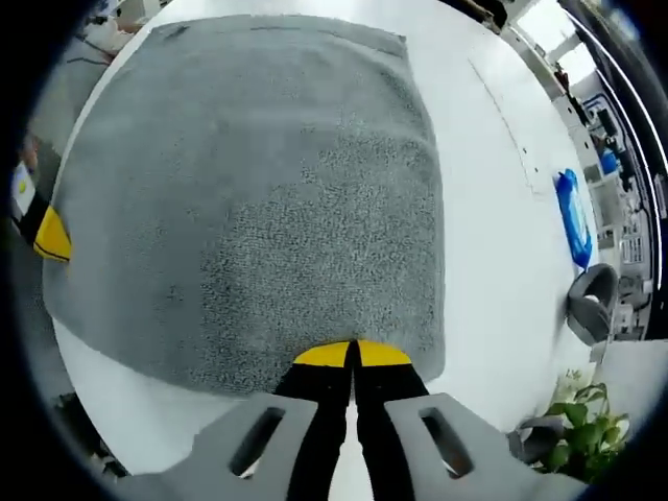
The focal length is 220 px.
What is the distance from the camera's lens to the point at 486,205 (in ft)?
0.542

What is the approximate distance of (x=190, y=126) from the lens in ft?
0.344

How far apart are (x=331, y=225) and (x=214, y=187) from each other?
73mm

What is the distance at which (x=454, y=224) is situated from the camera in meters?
0.150

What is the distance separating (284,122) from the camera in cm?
12.1

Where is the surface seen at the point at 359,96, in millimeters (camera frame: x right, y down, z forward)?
(10, -110, 139)

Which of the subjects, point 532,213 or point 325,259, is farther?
point 532,213

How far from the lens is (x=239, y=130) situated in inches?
4.47

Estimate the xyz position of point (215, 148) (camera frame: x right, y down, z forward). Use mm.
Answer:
(-80, -58, 109)

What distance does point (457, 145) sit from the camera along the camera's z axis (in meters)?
0.166

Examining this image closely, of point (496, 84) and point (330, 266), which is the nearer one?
point (330, 266)

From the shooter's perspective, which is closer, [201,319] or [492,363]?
[201,319]

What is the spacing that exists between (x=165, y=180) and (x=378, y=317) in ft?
0.520

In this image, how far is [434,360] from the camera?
5.16 inches

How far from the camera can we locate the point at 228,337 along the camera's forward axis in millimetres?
102

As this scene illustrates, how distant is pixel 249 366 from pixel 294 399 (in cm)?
6.0

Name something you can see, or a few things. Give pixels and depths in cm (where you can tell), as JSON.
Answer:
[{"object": "blue pack", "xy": [571, 216]}, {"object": "towel", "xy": [261, 199], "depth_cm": 11.6}]

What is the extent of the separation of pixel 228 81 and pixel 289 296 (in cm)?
16.1
